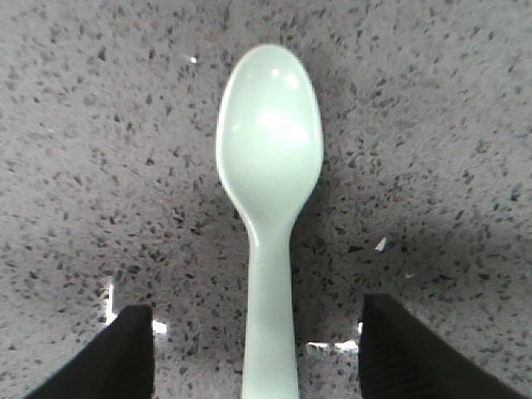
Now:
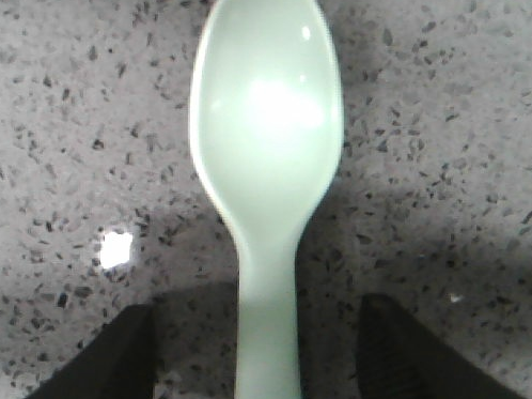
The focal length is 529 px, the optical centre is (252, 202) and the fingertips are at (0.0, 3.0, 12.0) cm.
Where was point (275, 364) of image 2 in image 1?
[275, 332]
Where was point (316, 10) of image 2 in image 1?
[303, 70]
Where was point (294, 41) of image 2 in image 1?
[287, 90]
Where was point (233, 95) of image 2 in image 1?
[246, 126]
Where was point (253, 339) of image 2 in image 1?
[258, 310]
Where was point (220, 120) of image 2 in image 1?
[237, 142]
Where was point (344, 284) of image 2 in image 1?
[326, 264]
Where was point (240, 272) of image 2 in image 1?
[250, 252]
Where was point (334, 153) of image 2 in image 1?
[317, 168]
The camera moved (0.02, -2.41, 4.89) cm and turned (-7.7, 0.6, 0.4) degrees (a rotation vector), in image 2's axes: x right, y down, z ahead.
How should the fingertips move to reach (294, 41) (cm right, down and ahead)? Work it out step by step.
In image 1: (287, 90)
Lens distortion: small
Without the rotation = (287, 90) rotated by (7.7, -0.6, -0.4) degrees = (282, 13)
Disparity in y = 13 - 41 = -28 px
Pixels from centre = 13 - 202 = -189 px
Depth = (focal length × move down - pixels from centre × move ahead) / disparity = (529 × (-2.41) - (-189) × 4.89) / (-28) = (-1274.89 - (-924.21)) / (-28) = -350.68 / (-28) = 12.5 cm
Right of the camera = (x - centre x) × depth / focal length = (294 - 252) × 12.5 / 529 = 1.0 cm
Down from the camera = (y - centre y) × depth / focal length = (41 - 202) × 12.5 / 529 = -3.8 cm
From the fingertips = (right, down, depth) - fingertips = (1.0, -3.8, 12.5) - (0.0, 3.0, 12.0) = (1.0, -6.8, 0.5) cm
Is that point where the fingertips would close? no
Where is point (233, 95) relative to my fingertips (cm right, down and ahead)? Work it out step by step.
In image 1: (246, 126)
Lens distortion: small
Without the rotation = (246, 126) rotated by (7.7, -0.6, -0.4) degrees = (239, 52)
Disparity in y = 52 - 95 = -43 px
Pixels from centre = 52 - 202 = -150 px
Depth = (focal length × move down - pixels from centre × move ahead) / disparity = (529 × (-2.41) - (-150) × 4.89) / (-43) = (-1274.89 - (-733.5)) / (-43) = -541.39 / (-43) = 12.6 cm
Right of the camera = (x - centre x) × depth / focal length = (233 - 252) × 12.6 / 529 = -0.5 cm
Down from the camera = (y - centre y) × depth / focal length = (95 - 202) × 12.6 / 529 = -2.5 cm
From the fingertips = (right, down, depth) - fingertips = (-0.5, -2.5, 12.6) - (0.0, 3.0, 12.0) = (-0.5, -5.5, 0.6) cm
Is that point where the fingertips would close? no
